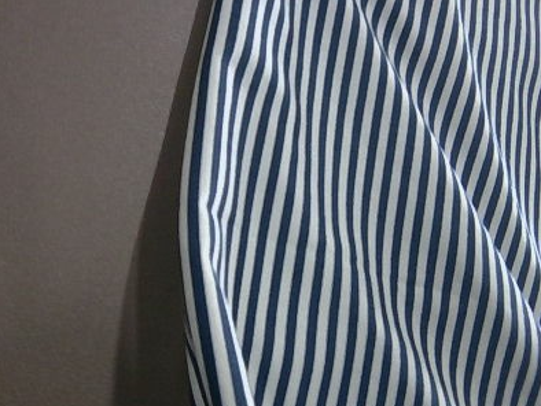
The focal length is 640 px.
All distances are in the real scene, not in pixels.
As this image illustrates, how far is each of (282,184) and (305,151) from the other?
0.015m

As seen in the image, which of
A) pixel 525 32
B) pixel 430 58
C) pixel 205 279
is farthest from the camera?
pixel 525 32

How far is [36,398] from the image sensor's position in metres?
0.152

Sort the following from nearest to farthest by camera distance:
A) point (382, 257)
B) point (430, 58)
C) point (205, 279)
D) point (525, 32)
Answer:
point (205, 279) < point (382, 257) < point (430, 58) < point (525, 32)

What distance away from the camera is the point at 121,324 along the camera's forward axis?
0.546ft

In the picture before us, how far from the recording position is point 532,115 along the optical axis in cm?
27.3

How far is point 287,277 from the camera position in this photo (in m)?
0.193

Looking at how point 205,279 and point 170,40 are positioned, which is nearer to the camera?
point 205,279

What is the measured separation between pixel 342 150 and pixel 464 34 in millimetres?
80

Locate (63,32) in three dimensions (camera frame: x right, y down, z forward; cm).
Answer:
(-5.8, -4.8, 17.4)

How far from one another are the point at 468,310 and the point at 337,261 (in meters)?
0.053

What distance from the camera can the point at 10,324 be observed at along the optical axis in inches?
5.97

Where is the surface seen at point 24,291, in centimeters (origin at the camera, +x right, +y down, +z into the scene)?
(-6.1, 2.2, 15.5)

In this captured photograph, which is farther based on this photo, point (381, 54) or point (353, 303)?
point (381, 54)

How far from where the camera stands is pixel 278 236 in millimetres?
194

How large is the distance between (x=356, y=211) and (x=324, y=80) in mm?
45

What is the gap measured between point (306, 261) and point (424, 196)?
5.3 cm

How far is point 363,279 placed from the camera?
0.673ft

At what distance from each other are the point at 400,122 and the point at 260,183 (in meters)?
0.063

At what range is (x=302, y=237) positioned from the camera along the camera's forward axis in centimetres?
19.7

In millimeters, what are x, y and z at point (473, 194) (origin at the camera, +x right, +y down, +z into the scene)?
(74, -3, 242)

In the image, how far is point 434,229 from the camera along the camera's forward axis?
0.729ft

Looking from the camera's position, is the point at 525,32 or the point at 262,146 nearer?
the point at 262,146
